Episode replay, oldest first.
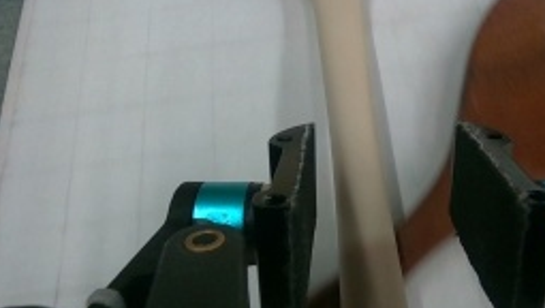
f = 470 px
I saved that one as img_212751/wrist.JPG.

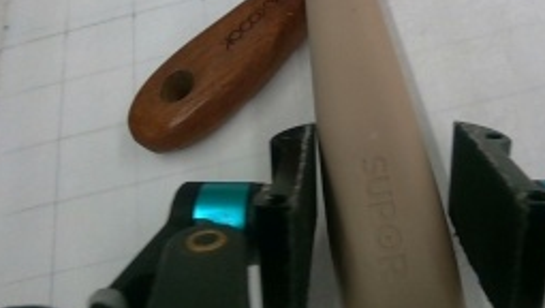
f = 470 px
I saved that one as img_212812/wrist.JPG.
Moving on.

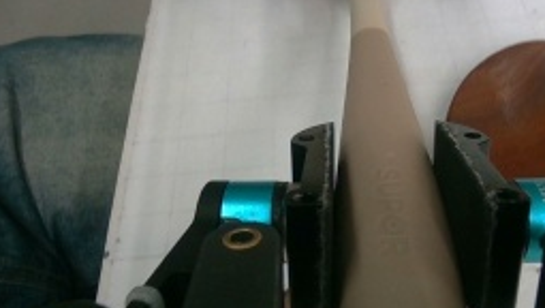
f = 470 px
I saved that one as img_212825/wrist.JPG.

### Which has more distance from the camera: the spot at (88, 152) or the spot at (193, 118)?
the spot at (88, 152)

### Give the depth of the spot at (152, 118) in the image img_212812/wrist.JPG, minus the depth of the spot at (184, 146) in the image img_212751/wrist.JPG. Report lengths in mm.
-30 millimetres

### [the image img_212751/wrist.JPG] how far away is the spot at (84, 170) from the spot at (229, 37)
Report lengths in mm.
~65 millimetres

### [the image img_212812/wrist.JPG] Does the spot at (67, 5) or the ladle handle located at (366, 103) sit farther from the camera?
the spot at (67, 5)

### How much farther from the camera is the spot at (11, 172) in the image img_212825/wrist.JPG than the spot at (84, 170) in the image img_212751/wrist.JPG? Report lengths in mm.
183 millimetres

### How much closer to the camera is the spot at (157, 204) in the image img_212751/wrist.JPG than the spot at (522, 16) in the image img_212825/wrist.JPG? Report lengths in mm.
90 millimetres

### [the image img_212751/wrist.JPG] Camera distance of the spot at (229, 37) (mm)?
~169 millimetres

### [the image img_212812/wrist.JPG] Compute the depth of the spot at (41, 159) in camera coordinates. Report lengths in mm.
~145 millimetres

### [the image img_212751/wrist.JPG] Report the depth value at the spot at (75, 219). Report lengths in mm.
~152 millimetres

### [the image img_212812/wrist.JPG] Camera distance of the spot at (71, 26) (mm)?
~162 millimetres

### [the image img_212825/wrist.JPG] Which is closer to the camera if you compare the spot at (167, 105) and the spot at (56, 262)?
the spot at (167, 105)

